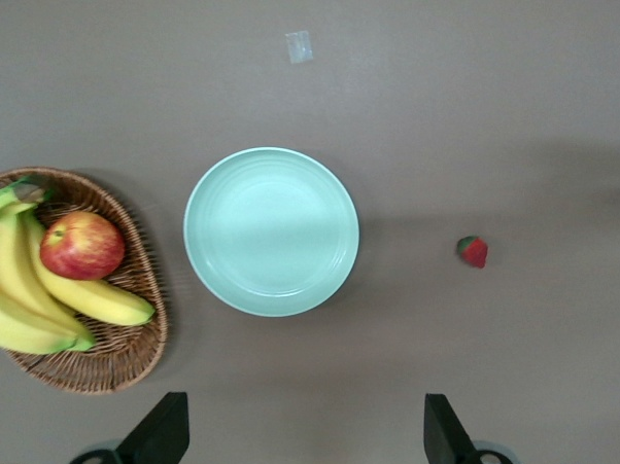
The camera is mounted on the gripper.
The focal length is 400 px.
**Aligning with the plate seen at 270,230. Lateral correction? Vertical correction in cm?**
Left by 6.4 centimetres; up by 5.9 centimetres.

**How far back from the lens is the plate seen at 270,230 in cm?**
About 47.4 centimetres.

